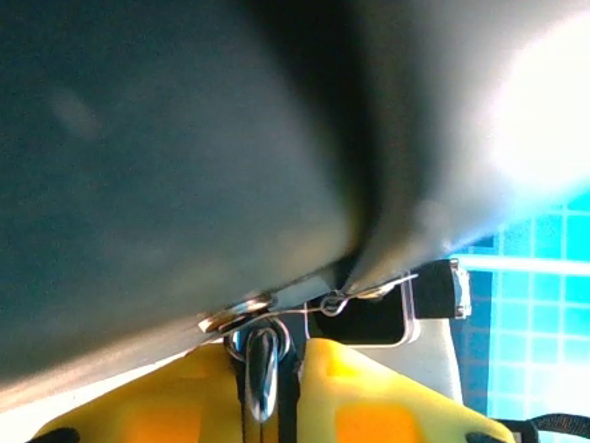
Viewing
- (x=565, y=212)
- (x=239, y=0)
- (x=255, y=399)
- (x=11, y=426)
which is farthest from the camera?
(x=565, y=212)

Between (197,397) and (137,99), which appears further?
(197,397)

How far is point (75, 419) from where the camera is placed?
6.5 centimetres

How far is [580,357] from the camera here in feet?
2.073

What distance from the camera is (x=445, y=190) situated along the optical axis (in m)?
0.069

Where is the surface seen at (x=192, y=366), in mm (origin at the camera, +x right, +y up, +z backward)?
(-16, -22, -81)

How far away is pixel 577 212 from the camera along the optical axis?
628 millimetres

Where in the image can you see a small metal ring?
(240, 317)

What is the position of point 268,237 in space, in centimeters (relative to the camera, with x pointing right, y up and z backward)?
(-0.3, -0.2, -6.7)

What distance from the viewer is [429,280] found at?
209 mm

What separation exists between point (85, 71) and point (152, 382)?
0.161 feet

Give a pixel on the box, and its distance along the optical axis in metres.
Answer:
(104, 103), 0.044 metres

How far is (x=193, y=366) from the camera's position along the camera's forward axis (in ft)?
0.265

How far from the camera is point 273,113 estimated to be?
0.052 metres

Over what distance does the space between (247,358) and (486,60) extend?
5.2cm

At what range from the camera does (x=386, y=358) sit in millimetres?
211

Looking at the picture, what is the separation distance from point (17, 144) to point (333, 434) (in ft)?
0.159

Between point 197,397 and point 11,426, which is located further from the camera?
point 11,426

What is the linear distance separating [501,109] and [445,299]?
0.518 feet
